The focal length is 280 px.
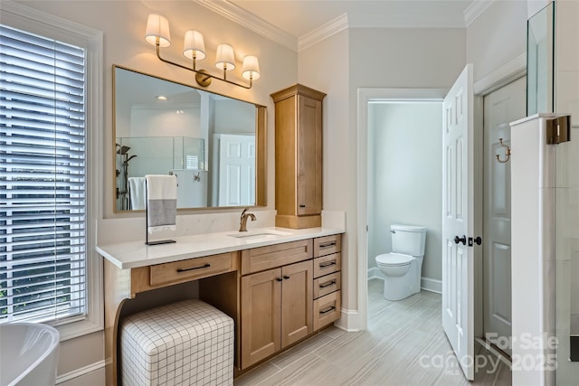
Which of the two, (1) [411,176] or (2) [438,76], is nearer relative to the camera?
(2) [438,76]

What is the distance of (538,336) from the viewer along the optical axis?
1081 mm

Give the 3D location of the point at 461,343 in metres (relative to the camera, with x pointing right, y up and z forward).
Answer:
(1.20, -1.04, 1.97)

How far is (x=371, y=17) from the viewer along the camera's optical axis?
8.39 ft

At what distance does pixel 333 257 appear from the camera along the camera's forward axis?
2.54 meters

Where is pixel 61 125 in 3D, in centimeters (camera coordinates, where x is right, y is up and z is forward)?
(-132, 39, 164)

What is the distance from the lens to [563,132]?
1.03 meters

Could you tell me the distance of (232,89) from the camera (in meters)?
2.46

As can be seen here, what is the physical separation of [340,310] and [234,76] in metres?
2.31

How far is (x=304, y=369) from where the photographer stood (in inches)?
78.5

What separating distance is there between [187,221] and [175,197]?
361mm

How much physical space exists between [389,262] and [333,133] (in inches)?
64.4

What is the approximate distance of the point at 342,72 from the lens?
2658mm

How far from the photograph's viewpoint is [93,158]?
1726 millimetres

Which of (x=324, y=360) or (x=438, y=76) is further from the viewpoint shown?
(x=438, y=76)

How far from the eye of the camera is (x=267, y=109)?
2.73 m

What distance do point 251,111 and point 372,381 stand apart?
7.57ft

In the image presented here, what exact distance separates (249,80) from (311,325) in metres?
2.19

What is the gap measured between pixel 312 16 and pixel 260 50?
560 mm

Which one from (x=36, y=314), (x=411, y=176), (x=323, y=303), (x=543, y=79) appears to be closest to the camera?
(x=543, y=79)

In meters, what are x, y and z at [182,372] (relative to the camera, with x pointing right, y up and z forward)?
(-0.55, -0.93, 1.46)

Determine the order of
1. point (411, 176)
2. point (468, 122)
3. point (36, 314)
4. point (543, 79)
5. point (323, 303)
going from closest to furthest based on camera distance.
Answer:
point (543, 79), point (36, 314), point (468, 122), point (323, 303), point (411, 176)
